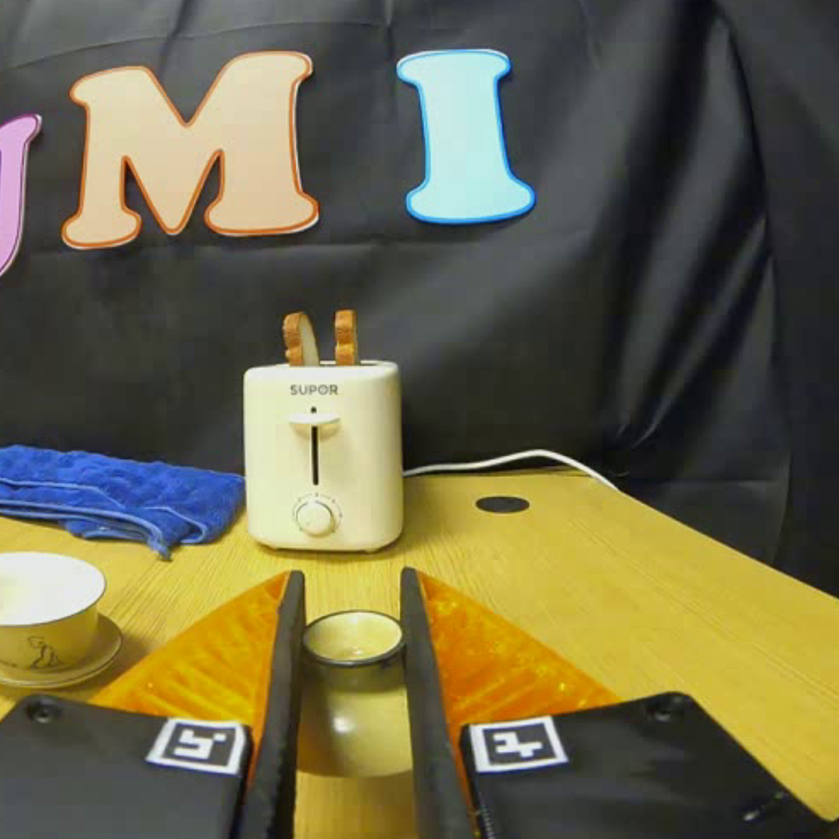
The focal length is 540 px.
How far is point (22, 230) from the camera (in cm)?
73.6
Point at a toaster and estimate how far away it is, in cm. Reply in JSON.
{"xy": [324, 456], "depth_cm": 40.2}
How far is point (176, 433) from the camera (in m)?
0.743
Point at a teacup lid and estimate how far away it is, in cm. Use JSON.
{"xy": [351, 695], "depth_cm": 10.1}
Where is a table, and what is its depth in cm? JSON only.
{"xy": [715, 635], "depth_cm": 21.3}
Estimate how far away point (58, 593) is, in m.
0.224
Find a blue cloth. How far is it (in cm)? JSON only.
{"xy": [94, 494], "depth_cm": 46.0}
